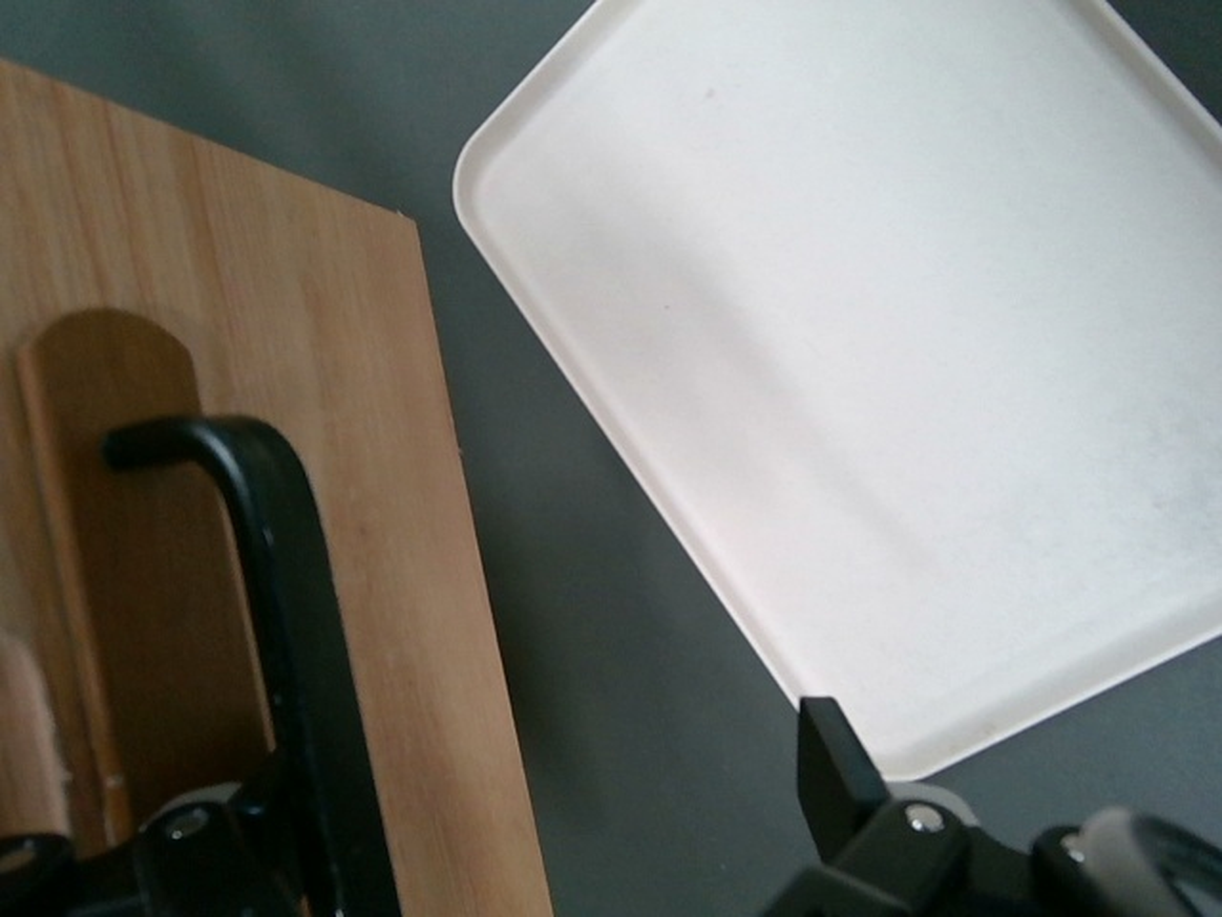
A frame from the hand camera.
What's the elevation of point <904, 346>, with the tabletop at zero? ~0.0 cm
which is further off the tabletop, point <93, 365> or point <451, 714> point <93, 365>
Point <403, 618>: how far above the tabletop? ~20.0 cm
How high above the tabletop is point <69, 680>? ~27.9 cm
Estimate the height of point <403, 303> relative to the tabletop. ~16.4 cm
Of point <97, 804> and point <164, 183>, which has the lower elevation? point <164, 183>
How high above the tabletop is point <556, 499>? ~0.0 cm
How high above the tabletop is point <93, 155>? ~24.8 cm
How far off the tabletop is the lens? ~35.5 cm
